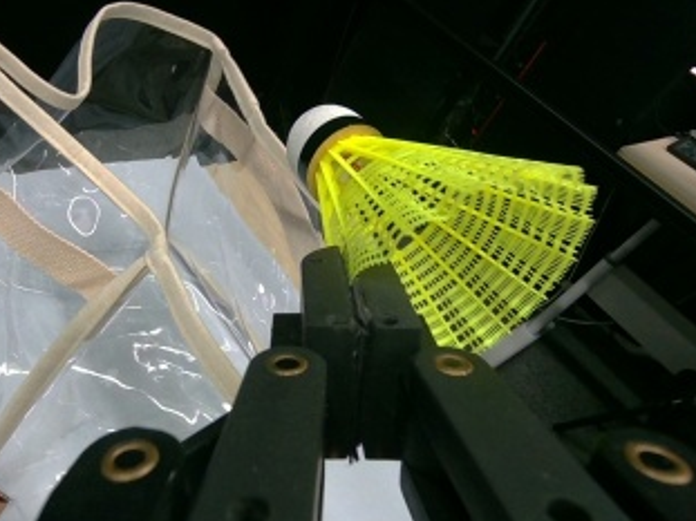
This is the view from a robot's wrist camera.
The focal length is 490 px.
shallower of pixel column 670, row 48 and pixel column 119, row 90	pixel column 119, row 90
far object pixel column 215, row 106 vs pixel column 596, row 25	pixel column 596, row 25
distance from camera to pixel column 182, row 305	18.7 cm
